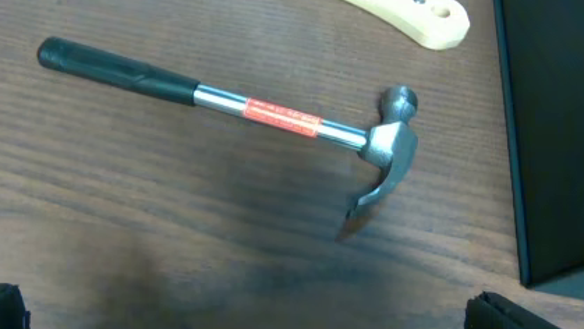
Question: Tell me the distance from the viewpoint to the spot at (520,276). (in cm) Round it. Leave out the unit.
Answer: 20

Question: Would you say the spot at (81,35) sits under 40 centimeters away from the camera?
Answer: yes

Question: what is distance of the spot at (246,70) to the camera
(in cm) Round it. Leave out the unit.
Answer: 23

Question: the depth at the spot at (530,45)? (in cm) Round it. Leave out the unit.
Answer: 22

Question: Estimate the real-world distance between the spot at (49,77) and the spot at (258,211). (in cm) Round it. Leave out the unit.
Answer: 12

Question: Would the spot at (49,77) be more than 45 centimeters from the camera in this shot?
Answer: no

